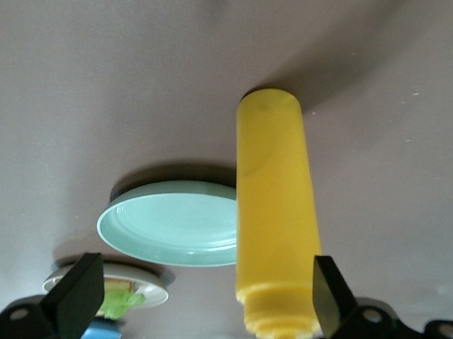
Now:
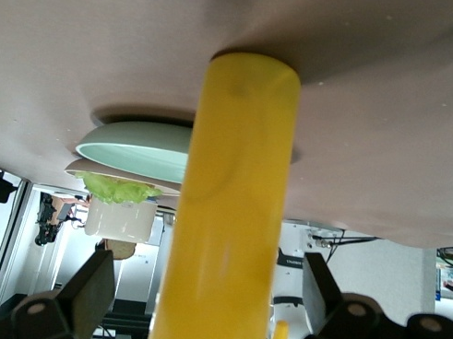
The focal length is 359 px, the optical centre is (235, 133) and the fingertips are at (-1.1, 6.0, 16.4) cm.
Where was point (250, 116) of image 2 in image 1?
[276, 119]
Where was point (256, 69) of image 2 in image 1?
[272, 95]
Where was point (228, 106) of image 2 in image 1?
[261, 115]
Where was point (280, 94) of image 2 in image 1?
[290, 107]
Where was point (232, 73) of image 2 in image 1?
[258, 99]
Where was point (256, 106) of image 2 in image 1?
[277, 114]
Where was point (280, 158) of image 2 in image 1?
[299, 146]
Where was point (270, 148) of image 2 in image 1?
[292, 138]
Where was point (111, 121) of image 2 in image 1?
[133, 187]
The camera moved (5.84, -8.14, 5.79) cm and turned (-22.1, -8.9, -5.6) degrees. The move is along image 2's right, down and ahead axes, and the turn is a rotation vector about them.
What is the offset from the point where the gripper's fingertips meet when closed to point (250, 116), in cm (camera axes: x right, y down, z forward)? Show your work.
Same point in image 1: (276, 119)
Lens distortion: small
Without the rotation = (276, 119) rotated by (22.1, 8.9, 5.6) degrees = (350, -25)
Shift in y = -25 − 116 = -141 px
Pixels from centre = -25 − 133 = -158 px
Depth = (focal length × move down − pixels from centre × move ahead) / shift = (359 × (-8.14) − (-158) × 5.79) / (-141) = (-2922.26 − (-914.82)) / (-141) = -2007.44 / (-141) = 14.2 cm
Right of the camera = (x − centre x) × depth / focal length = (250 − 235) × 14.2 / 359 = 0.6 cm
Down from the camera = (y − centre y) × depth / focal length = (116 − 133) × 14.2 / 359 = -0.7 cm
From the fingertips = (right, down, depth) − fingertips = (0.6, -0.7, 14.2) − (-1.1, 6.0, 16.4) = (1.7, -6.7, -2.2) cm
Is that point where the fingertips would close? no
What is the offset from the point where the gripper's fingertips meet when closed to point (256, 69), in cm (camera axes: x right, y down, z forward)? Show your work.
Same point in image 1: (272, 95)
Lens distortion: small
Without the rotation = (272, 95) rotated by (22.1, 8.9, 5.6) degrees = (351, -55)
Shift in y = -55 − 69 = -124 px
Pixels from centre = -55 − 133 = -188 px
Depth = (focal length × move down − pixels from centre × move ahead) / shift = (359 × (-8.14) − (-188) × 5.79) / (-124) = (-2922.26 − (-1088.52)) / (-124) = -1833.74 / (-124) = 14.8 cm
Right of the camera = (x − centre x) × depth / focal length = (256 − 235) × 14.8 / 359 = 0.9 cm
Down from the camera = (y − centre y) × depth / focal length = (69 − 133) × 14.8 / 359 = -2.6 cm
From the fingertips = (right, down, depth) − fingertips = (0.9, -2.6, 14.8) − (-1.1, 6.0, 16.4) = (2.0, -8.6, -1.6) cm
Is that point where the fingertips would close? no
